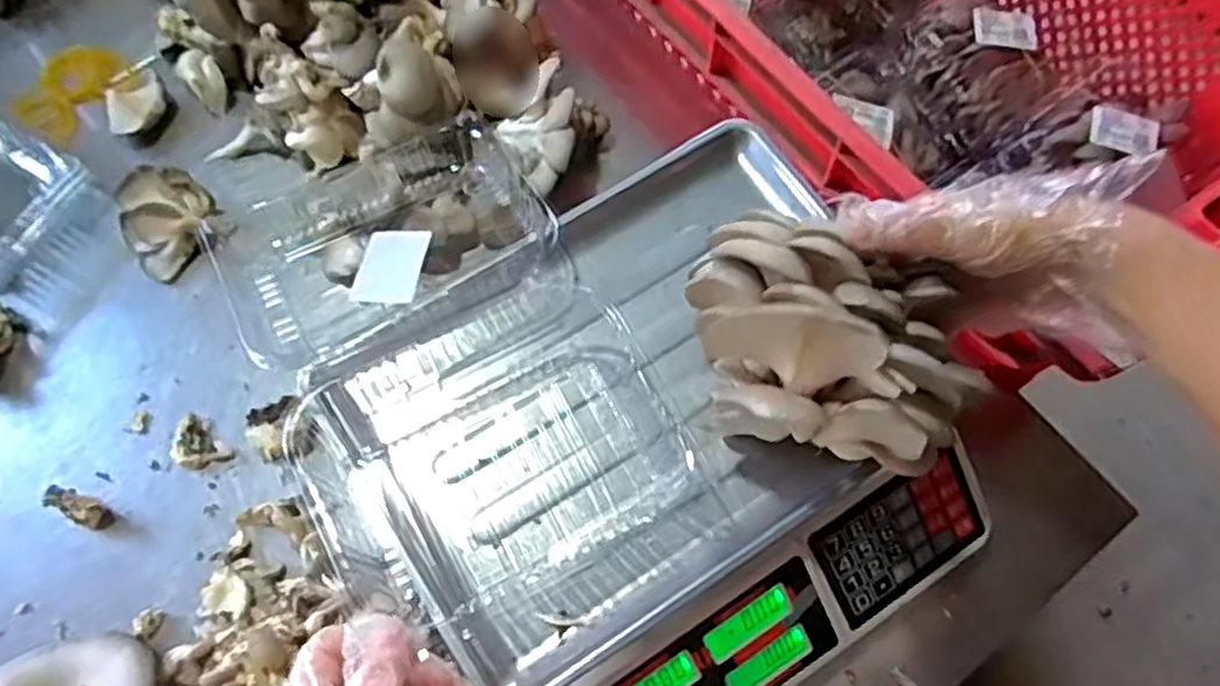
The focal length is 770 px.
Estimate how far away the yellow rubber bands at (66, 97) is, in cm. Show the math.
Endpoints: (107, 49), (34, 132)
Physical size ≈ 9.4 cm
Apparent size = sqrt((107 - 34)^2 + (132 - 49)^2) = 111 px
Depth = focal length * physical size / apparent size = 770 * 9.4 / 111 = 65.2 cm
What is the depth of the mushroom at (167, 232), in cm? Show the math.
Endpoints: (166, 166), (166, 284)
Physical size ≈ 9.2 cm
Apparent size = 284 - 166 = 118 px
Depth = focal length * physical size / apparent size = 770 * 9.2 / 118 = 60.0 cm
